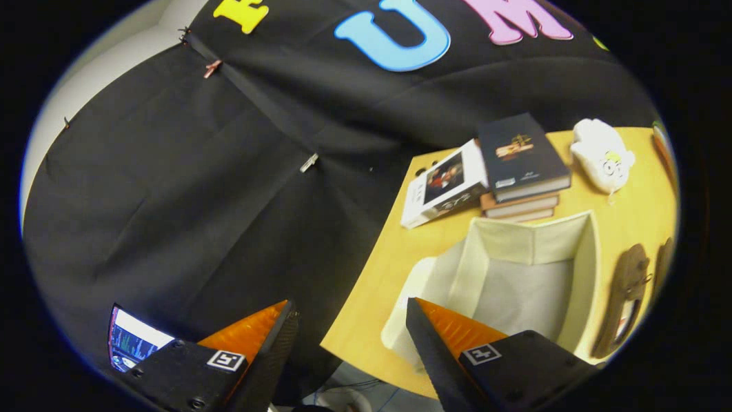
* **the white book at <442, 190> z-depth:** 56 cm
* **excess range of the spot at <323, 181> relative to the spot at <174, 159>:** 42 cm
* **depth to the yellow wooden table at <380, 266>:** 64 cm
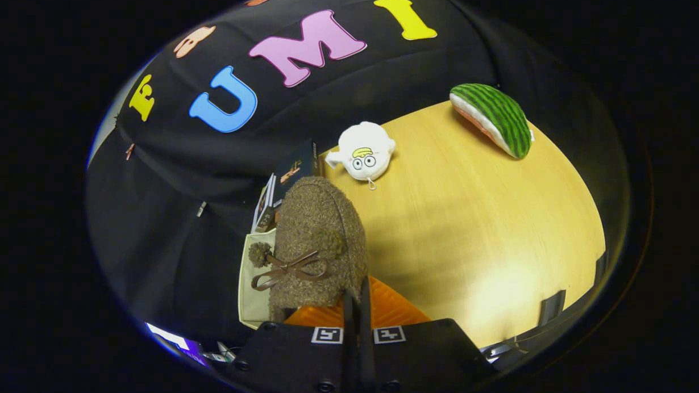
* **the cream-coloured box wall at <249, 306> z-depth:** 32 cm
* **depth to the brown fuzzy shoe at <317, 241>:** 13 cm
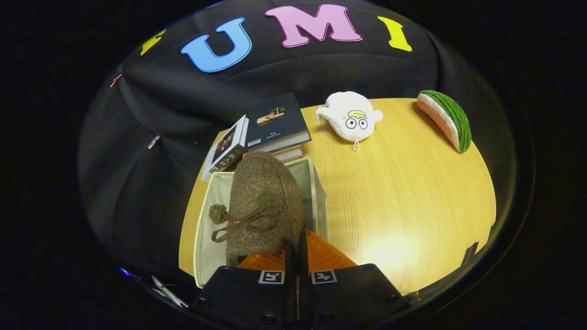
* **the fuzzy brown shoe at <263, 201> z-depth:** 13 cm
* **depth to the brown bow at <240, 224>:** 11 cm
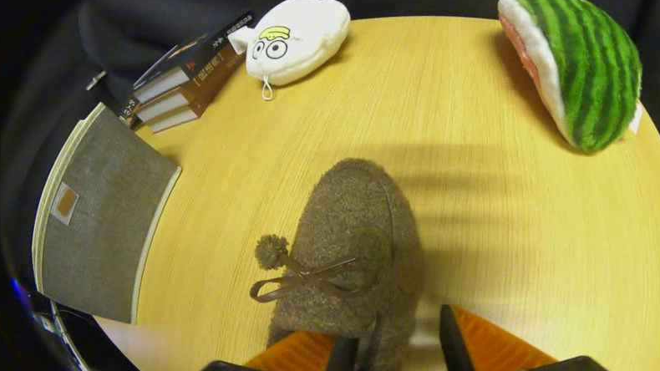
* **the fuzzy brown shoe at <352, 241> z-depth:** 14 cm
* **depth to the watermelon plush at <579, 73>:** 14 cm
